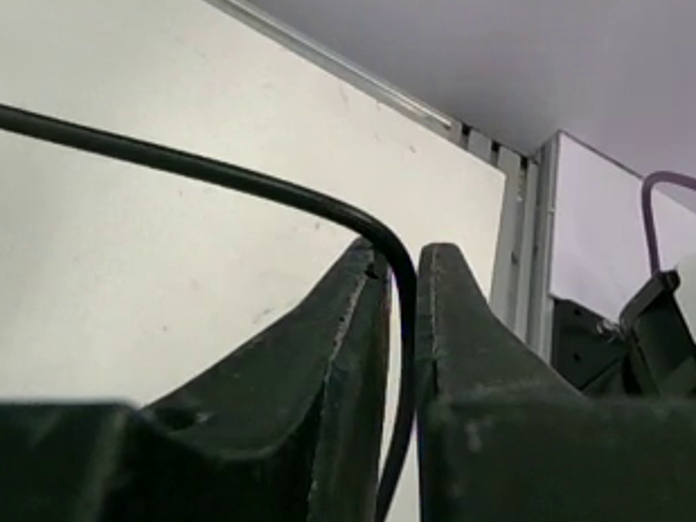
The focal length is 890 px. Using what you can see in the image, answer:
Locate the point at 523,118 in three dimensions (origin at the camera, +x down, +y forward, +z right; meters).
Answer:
(-0.123, 0.749, 0.153)

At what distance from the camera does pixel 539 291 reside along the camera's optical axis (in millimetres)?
636

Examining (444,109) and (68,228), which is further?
(444,109)

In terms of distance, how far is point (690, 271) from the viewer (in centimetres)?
45.6

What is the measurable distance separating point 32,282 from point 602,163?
0.50 m

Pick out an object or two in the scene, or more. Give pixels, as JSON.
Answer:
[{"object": "cord", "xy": [73, 136]}]

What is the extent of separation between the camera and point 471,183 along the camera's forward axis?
2.193 feet

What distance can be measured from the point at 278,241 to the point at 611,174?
1.173 ft

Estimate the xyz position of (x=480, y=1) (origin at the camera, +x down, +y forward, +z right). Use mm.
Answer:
(-205, 677, 105)

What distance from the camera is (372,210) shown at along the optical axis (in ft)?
1.97

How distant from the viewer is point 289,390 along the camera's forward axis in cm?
8.6

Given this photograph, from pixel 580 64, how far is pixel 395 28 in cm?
15.5

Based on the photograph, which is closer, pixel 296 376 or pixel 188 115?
pixel 296 376

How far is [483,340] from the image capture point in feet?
0.32

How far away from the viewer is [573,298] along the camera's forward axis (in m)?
0.64

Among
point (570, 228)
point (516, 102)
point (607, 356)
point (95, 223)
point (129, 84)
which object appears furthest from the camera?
point (516, 102)

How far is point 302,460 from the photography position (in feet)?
0.21

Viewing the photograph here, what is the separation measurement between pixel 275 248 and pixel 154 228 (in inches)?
2.92
